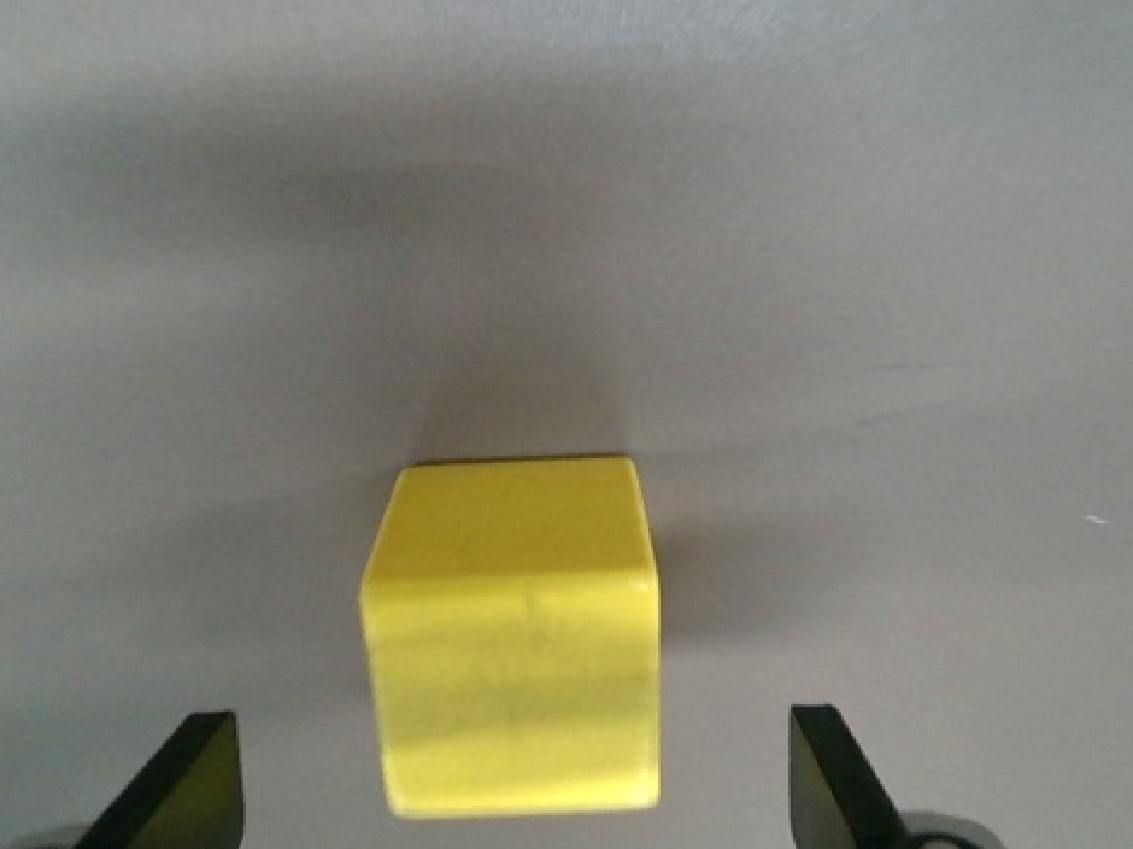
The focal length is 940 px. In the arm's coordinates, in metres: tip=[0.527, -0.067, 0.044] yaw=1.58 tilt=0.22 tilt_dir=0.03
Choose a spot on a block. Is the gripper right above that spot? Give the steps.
Block: pixel (517, 635)
Spot straight below the gripper: (515, 724)
Offset right in the picture ≈ 0.001 m
Offset up in the picture ≈ 0.019 m
Picture right, in the arm's axes = (cos(yaw), sin(yaw)) = (cos(1.58), sin(1.58)) = (-0.009, 1.000)
Picture up, in the arm's axes = (-sin(yaw), cos(yaw)) = (-1.000, -0.009)
Move = offset right × picture right + offset up × picture up = 0.001 × (-0.009, 1.000) + 0.019 × (-1.000, -0.009) = (-0.019, 0.001) m
Goal = tip + move = (0.527, -0.067) + (-0.019, 0.001) = (0.508, -0.066) m
Length of the move = √((-0.019)² + 0.001²) = 0.019 m
Lined up (within 0.02 m)? 0.019 < 0.02, so yes
